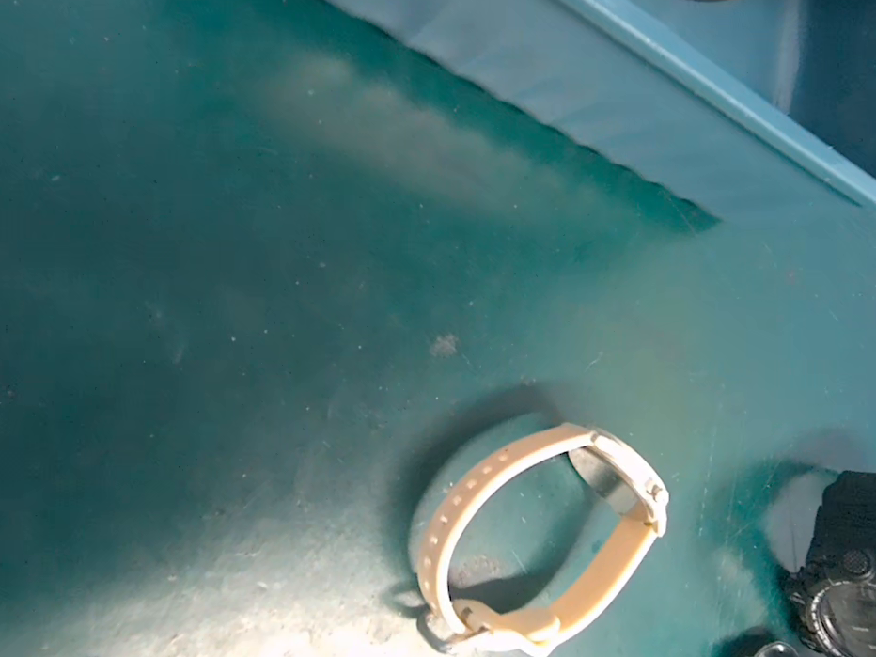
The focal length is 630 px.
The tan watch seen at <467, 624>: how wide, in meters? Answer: About 0.070 m.
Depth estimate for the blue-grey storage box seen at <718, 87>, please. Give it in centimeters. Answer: About 14.0 cm.
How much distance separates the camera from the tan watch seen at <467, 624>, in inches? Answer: About 6.5 in.
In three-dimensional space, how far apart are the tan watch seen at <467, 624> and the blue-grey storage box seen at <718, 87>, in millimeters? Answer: About 137 mm.
